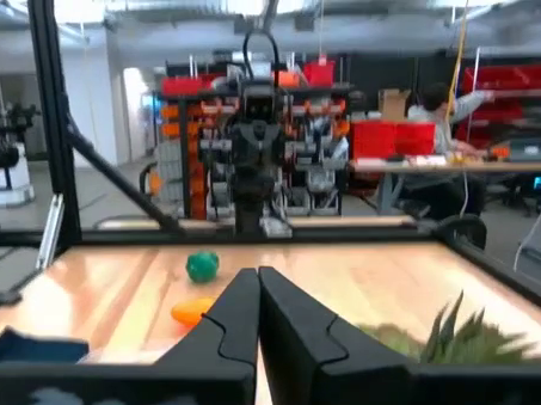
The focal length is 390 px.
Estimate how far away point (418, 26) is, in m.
3.971
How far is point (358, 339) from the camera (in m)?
0.063
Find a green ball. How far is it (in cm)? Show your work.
Pixel: (204, 261)
Opposite edges: (186, 267), (217, 267)
Size in pixels = 217 - 186 = 31 px
Actual size: about 4.7 cm
Depth = focal length * actual size / size in pixels = 390 * 4.7 / 31 = 59.1 cm
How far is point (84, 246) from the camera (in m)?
0.757
